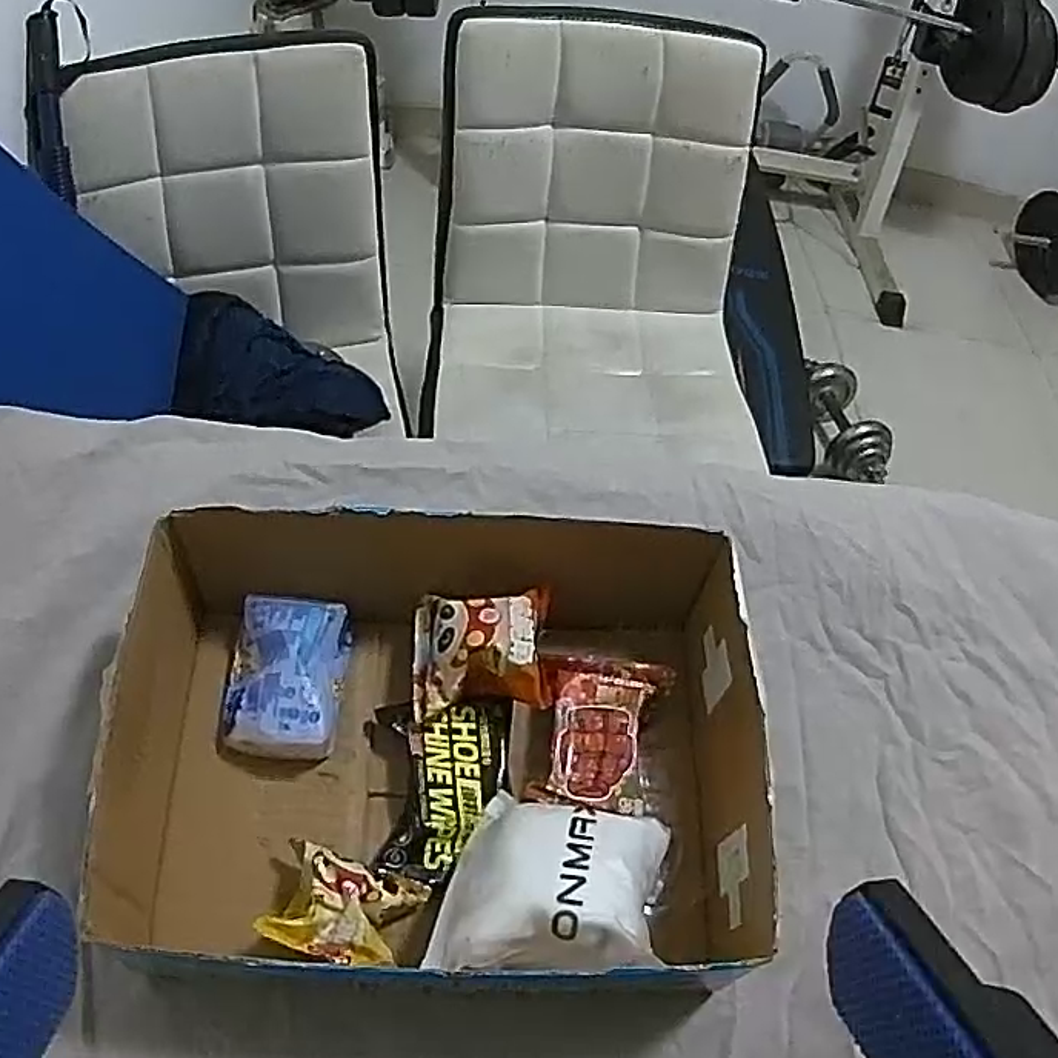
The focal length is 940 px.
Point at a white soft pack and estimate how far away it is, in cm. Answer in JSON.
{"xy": [558, 894], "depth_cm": 42.9}
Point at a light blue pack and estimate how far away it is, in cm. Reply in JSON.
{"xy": [285, 678], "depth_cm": 52.8}
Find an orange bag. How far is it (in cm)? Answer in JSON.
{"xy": [482, 635], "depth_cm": 51.7}
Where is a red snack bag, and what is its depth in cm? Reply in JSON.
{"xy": [600, 748], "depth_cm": 51.9}
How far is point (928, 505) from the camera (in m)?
0.658
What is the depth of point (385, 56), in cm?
192.6
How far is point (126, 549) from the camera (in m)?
0.608
